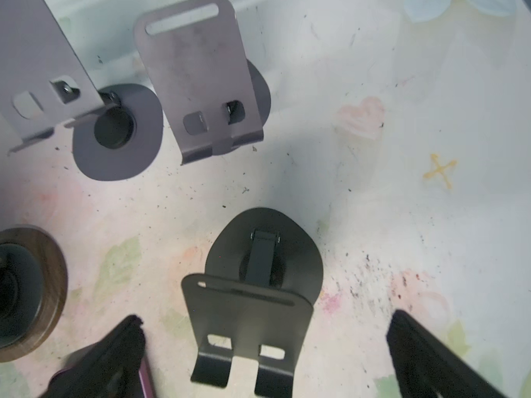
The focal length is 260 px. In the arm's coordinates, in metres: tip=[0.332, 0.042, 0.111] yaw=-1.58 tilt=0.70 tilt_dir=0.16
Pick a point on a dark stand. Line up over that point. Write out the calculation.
Dark stand: pixel (250, 320)
Where the gripper would land: (265, 312)
Error right in the image ≈ -0.009 m
Error up in the image ≈ -0.006 m
Image right, in the arm's axes = (cos(yaw), sin(yaw)) = (cos(-1.58), sin(-1.58)) = (-0.009, -1.000)
Image up, in the arm's axes = (-sin(yaw), cos(yaw)) = (1.000, -0.009)
Move = error right × image right + error up × image up = -0.009 × (-0.009, -1.000) + (-0.006) × (1.000, -0.009) = (-0.006, 0.009) m
Target = tip + move = (0.332, 0.042) + (-0.006, 0.009) = (0.326, 0.051) m
Distance to move = √((-0.006)² + 0.009²) = 0.011 m
Lined up before moving (within 0.02 m)? 0.011 < 0.02, so yes
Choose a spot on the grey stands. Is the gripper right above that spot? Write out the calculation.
Grey stands: pixel (5, 51)
Where the gripper would land: (265, 312)
Error right in the image ≈ -0.145 m
Error up in the image ≈ 0.127 m
Image right, in the arm's axes = (cos(yaw), sin(yaw)) = (cos(-1.58), sin(-1.58)) = (-0.009, -1.000)
Image up, in the arm's axes = (-sin(yaw), cos(yaw)) = (1.000, -0.009)
Move = error right × image right + error up × image up = -0.145 × (-0.009, -1.000) + 0.127 × (1.000, -0.009) = (0.128, 0.144) m
Target = tip + move = (0.332, 0.042) + (0.128, 0.144) = (0.460, 0.186) m
Distance to move = √(0.128² + 0.144²) = 0.193 m
Lined up (within 0.02 m)? 0.193 ≥ 0.02, so no
